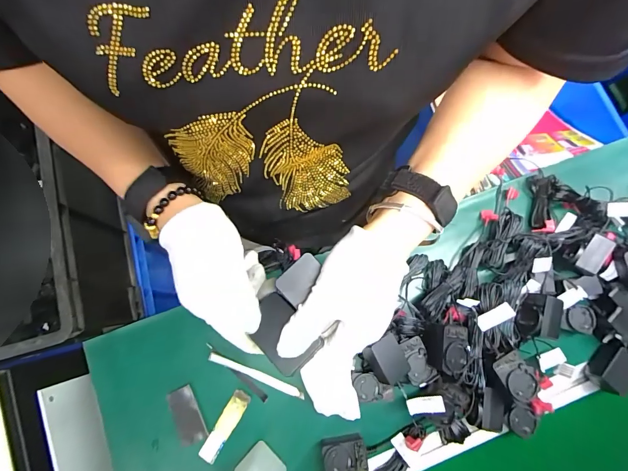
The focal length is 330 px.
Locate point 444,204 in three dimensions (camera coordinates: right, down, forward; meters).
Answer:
(0.100, -0.024, 0.255)

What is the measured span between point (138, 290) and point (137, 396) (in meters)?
0.269

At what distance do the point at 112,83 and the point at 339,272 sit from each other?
18.3cm

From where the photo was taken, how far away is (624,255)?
479mm

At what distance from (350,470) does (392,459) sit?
0.063 meters

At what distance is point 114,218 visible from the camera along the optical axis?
70.2cm

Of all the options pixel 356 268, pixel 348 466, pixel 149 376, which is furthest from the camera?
pixel 149 376

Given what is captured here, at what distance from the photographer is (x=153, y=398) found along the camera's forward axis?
0.466m

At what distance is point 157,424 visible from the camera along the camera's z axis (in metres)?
0.459

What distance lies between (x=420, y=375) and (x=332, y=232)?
23.2 centimetres

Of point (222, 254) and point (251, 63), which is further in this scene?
point (222, 254)

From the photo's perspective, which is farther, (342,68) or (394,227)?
(394,227)

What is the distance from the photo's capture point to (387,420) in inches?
19.11

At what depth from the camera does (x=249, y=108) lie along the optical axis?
0.629 feet

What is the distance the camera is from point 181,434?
1.482 ft

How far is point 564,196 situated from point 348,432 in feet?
1.618

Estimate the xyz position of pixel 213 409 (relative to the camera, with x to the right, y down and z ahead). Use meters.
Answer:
(-0.140, 0.242, 0.461)

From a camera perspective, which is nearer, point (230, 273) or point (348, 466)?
point (230, 273)

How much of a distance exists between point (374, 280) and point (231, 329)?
0.121 m

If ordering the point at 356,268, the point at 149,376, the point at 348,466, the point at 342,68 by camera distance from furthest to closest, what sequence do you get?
the point at 149,376
the point at 348,466
the point at 356,268
the point at 342,68

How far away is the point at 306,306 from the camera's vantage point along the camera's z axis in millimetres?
248

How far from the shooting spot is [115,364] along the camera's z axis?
467 millimetres

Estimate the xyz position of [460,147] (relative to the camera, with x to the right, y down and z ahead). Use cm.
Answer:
(12.0, -7.2, 27.2)
